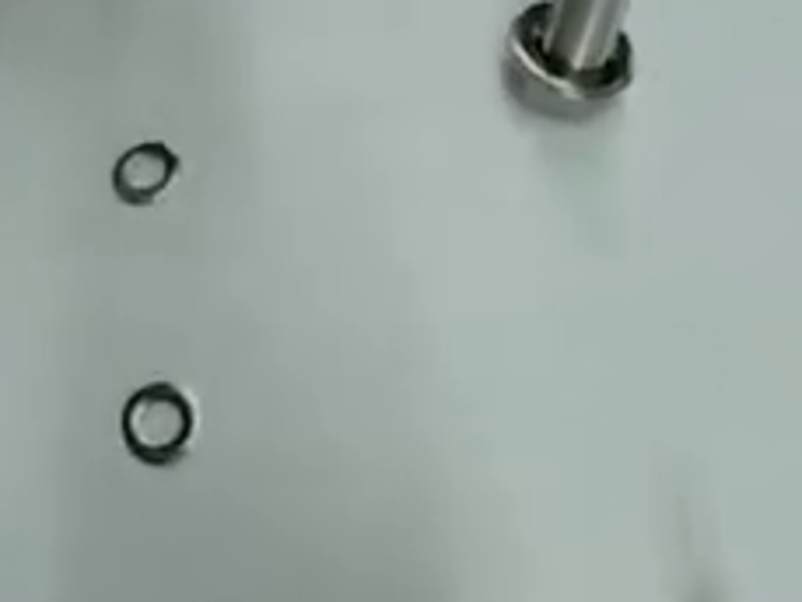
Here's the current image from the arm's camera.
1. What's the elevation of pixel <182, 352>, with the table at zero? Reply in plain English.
Its height is 0.0 in.
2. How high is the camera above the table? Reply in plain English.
The camera is at 6.5 in.
